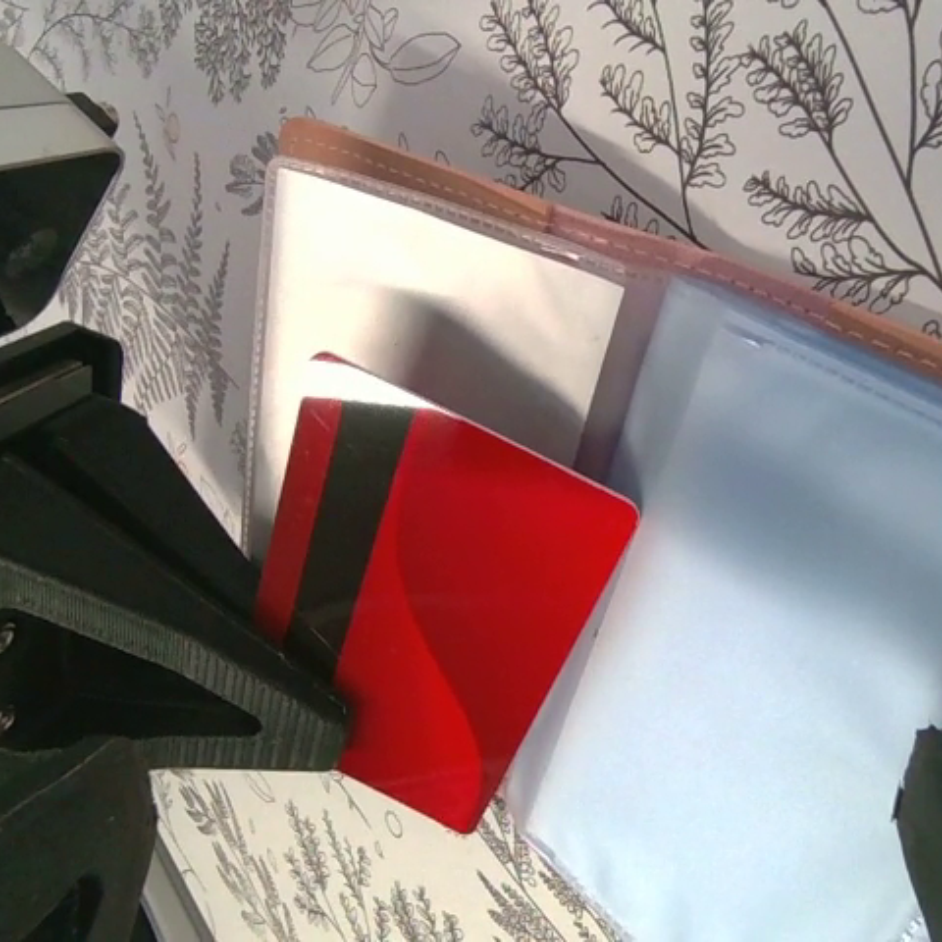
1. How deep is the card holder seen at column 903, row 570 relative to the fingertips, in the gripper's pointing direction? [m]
About 0.011 metres
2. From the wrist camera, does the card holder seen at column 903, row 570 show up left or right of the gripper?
Right
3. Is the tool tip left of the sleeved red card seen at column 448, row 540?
No
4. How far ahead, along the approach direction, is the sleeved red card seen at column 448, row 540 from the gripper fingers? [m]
About 0.044 metres
